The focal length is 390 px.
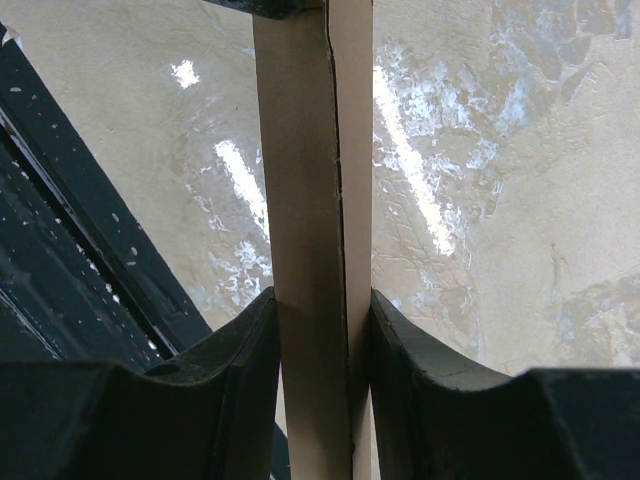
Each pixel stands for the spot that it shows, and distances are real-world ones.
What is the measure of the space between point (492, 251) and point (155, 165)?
0.223 metres

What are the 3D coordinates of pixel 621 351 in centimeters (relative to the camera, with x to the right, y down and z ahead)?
(22.0, 7.9, 29.1)

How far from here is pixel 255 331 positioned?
0.317 ft

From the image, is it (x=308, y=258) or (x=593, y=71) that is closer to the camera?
(x=308, y=258)

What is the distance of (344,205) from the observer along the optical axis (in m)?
0.109

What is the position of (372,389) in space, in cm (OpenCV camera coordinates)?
(1.5, 4.7, 12.9)

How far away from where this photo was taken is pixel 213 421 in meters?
0.058

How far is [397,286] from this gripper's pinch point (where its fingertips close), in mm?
130

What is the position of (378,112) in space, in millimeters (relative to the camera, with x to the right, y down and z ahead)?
(30, -79, 232)

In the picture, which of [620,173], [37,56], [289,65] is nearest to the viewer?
[289,65]

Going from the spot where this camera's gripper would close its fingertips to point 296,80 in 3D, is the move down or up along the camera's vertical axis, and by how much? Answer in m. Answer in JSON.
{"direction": "up", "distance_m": 0.061}

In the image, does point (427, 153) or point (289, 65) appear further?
point (427, 153)

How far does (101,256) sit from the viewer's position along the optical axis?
0.262 metres

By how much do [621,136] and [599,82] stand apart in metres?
0.037

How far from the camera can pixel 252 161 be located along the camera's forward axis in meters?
0.240

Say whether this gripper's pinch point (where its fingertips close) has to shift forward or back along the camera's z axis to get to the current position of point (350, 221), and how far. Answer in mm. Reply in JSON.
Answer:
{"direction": "back", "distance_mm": 37}

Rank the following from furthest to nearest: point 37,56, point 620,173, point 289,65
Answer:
point 620,173 > point 37,56 > point 289,65

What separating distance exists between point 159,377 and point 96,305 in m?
0.233

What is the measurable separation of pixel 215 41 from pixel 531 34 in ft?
0.585

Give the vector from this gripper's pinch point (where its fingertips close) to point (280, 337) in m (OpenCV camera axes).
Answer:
(-0.014, 0.012, -0.022)

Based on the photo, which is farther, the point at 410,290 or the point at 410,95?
the point at 410,290

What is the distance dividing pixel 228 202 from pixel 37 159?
124mm

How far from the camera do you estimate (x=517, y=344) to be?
0.287 meters

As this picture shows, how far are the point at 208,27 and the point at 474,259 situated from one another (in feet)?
0.706

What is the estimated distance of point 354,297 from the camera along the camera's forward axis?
120 mm

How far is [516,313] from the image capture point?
27.8 cm

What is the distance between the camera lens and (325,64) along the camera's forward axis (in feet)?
0.323
